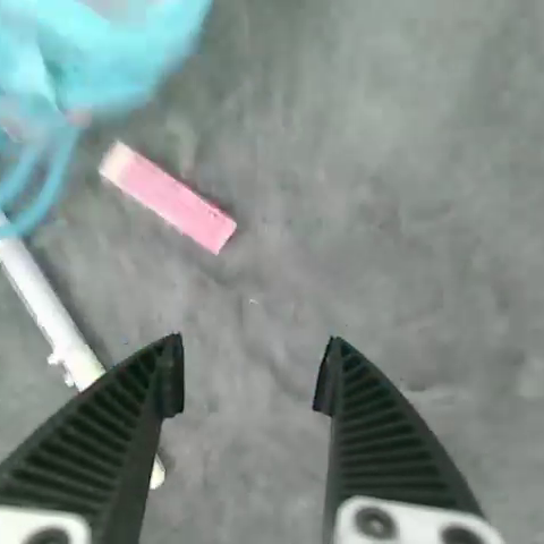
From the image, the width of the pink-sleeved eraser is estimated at 16 mm.
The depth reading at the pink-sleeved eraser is 210 mm.
